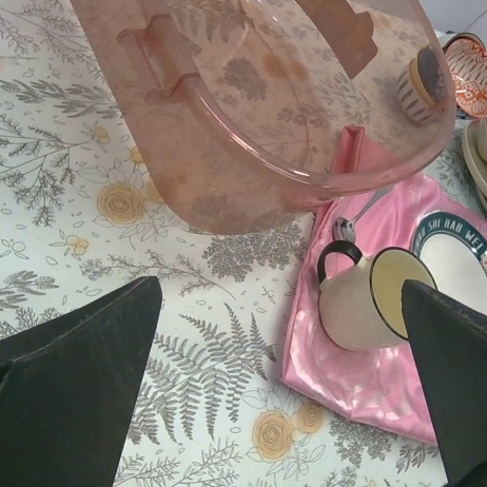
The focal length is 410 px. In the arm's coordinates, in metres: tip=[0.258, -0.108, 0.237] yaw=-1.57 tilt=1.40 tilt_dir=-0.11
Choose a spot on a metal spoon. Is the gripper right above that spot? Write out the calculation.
Metal spoon: at (345, 228)
Where the gripper would land: (131, 375)
Offset right in the picture ≈ 0.199 m
Offset up in the picture ≈ 0.176 m
Picture right, in the arm's axes = (cos(yaw), sin(yaw)) = (cos(-1.57), sin(-1.57)) = (0.001, -1.000)
Picture up, in the arm's axes = (-sin(yaw), cos(yaw)) = (1.000, 0.001)
Move = offset right * picture right + offset up * picture up = 0.199 * (0.001, -1.000) + 0.176 * (1.000, 0.001) = (0.176, -0.199) m
Target = tip + move = (0.258, -0.108) + (0.176, -0.199) = (0.434, -0.307) m
Length of the move = sqrt(0.176^2 + (-0.199)^2) = 0.266 m
Lined up (within 0.02 m)? 0.266 >= 0.02, so no
